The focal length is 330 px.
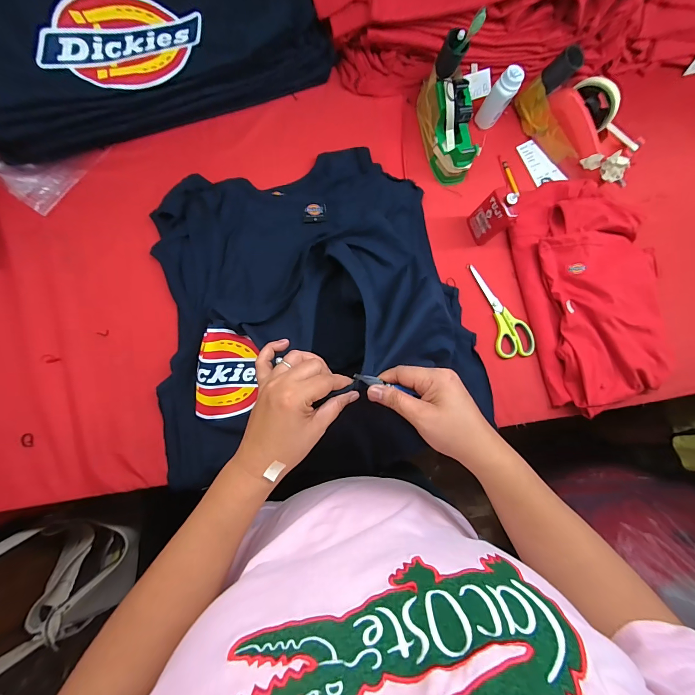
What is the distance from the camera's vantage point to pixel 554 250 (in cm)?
59.2

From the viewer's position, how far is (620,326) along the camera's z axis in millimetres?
581

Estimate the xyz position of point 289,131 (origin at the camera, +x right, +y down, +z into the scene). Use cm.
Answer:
(-10.3, -38.4, 58.7)

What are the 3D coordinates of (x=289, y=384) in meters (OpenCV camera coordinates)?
(-0.058, 0.037, 0.328)

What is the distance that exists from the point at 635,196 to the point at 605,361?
37.5 centimetres

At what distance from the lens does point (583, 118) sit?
22.69 inches

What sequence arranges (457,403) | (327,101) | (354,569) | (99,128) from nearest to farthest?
(354,569)
(457,403)
(99,128)
(327,101)

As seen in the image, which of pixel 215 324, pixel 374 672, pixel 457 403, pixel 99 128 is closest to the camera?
pixel 374 672

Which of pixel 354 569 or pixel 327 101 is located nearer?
pixel 354 569

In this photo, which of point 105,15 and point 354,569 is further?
point 105,15

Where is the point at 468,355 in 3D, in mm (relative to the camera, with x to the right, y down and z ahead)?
(204, 14, 558)

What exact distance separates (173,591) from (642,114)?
3.807 ft

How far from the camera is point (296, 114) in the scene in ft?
1.944

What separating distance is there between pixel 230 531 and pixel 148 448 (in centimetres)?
27.3

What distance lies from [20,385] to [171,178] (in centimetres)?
39.0

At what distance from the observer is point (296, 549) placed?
305mm

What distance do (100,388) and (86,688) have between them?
1.185 ft

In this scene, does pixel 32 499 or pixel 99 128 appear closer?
pixel 32 499

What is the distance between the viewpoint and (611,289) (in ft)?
1.931

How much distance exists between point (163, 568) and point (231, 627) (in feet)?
0.399

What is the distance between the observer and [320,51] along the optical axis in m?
0.552

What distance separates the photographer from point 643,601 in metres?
0.294

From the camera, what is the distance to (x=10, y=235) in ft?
1.662
